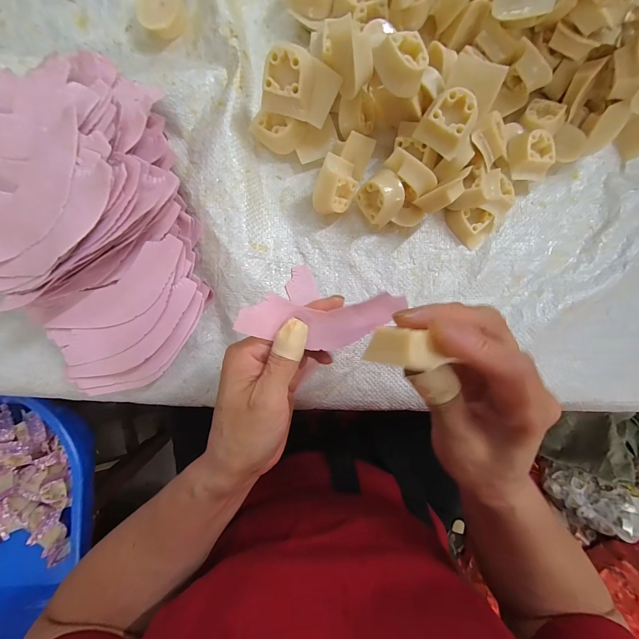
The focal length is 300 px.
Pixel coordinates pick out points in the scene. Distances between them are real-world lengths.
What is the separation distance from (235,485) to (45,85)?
29.7 cm

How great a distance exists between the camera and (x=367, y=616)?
0.615 ft

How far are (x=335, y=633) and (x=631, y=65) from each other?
47.1cm

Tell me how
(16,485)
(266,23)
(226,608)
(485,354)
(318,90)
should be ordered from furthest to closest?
(16,485)
(266,23)
(318,90)
(226,608)
(485,354)

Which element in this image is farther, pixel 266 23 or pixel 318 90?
pixel 266 23

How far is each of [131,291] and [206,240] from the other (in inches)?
2.81

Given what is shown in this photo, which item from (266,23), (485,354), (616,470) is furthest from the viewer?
(616,470)

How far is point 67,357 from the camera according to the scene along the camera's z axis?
9.16 inches

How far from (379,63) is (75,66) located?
220 millimetres

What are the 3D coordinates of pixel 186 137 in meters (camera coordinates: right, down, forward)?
(-0.118, -0.162, 0.263)

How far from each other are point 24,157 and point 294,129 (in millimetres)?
190

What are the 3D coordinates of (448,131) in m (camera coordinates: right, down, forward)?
(0.101, -0.147, 0.231)

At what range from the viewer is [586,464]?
0.743 meters

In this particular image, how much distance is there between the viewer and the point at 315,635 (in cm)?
17.5

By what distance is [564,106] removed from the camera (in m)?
0.276

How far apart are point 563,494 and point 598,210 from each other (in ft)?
3.124

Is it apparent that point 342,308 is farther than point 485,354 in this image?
Yes

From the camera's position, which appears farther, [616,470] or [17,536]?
[616,470]

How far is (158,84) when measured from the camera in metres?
0.246

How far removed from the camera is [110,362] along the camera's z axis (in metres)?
0.234

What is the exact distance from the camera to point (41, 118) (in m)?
0.196

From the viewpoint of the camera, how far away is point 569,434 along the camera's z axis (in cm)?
78.3

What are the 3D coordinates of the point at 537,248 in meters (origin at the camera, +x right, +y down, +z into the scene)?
(0.216, -0.070, 0.292)
